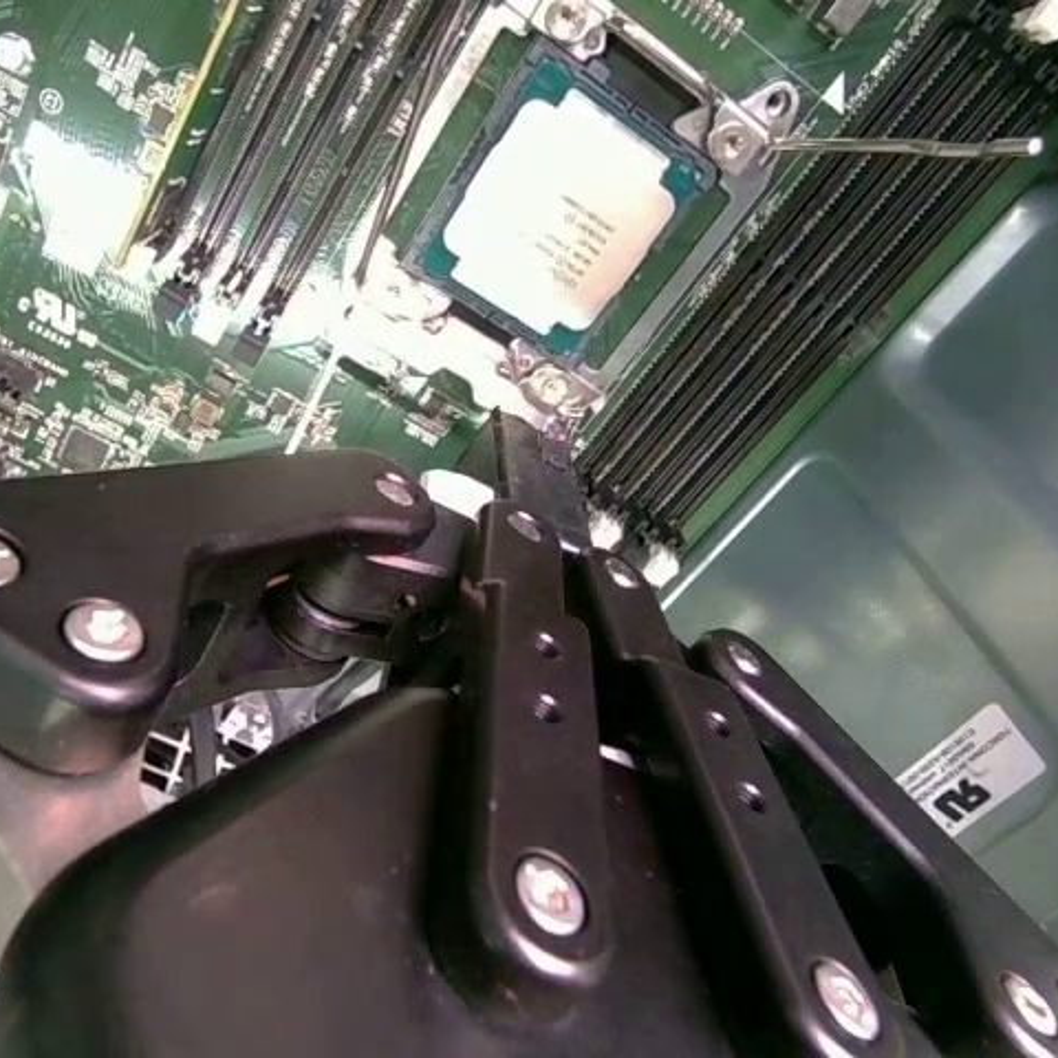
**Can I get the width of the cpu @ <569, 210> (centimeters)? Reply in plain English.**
A gripper closing on the cpu @ <569, 210> needs an opening of about 4.4 cm.

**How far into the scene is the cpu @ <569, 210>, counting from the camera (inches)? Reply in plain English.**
The camera sees the cpu @ <569, 210> at a depth of 7.8 in.

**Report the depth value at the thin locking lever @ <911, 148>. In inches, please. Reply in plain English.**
The thin locking lever @ <911, 148> sits 7.7 in from the camera.

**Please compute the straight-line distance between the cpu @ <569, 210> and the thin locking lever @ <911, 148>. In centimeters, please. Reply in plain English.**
A straight line from the cpu @ <569, 210> to the thin locking lever @ <911, 148> would be 7.8 cm long.

